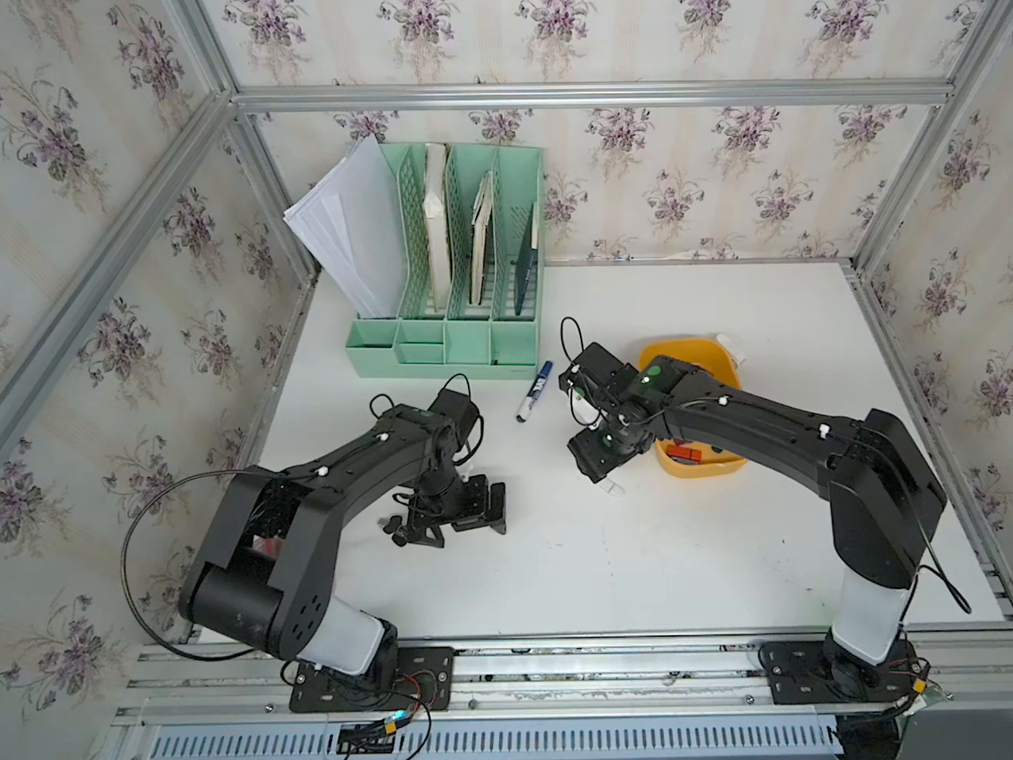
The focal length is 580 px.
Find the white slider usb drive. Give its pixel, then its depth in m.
(562, 547), 0.859 m
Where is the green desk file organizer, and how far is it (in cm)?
(469, 308), 115.0 cm
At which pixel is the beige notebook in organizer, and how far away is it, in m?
(484, 203), 1.030 m
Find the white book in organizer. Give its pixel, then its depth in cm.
(437, 199), 94.5 cm
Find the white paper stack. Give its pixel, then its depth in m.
(353, 220), 0.971 m
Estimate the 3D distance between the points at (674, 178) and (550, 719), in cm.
91.1
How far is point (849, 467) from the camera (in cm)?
47.1
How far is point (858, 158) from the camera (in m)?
1.102
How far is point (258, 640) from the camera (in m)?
0.429
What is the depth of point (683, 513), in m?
0.899
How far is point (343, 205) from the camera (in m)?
0.953
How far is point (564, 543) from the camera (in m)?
0.860
